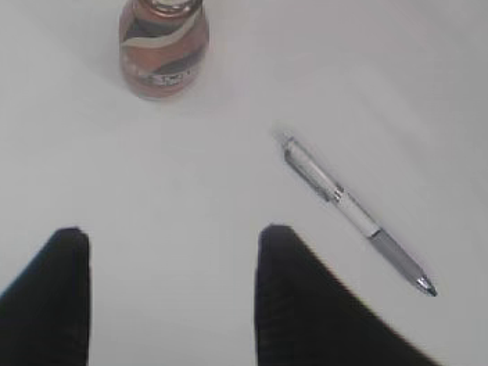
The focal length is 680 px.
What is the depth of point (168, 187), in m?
0.469
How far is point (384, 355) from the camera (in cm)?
7.9
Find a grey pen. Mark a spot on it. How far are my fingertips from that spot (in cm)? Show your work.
Where the fingertips would meet: pixel (174, 276), depth ≈ 12.0 cm
Grey pen: pixel (297, 157), depth ≈ 47.4 cm
Forward = object depth − fingertip depth = 47.4 − 12.0 = 35.4 cm
Right of the fingertips ≈ 9.2 cm
Down from the fingertips ≈ 1.0 cm
Distance = √(forward² + right² + down²) = √(35.4² + 9.2² + 1.0²) = 36.6 cm
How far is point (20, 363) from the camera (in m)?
0.077
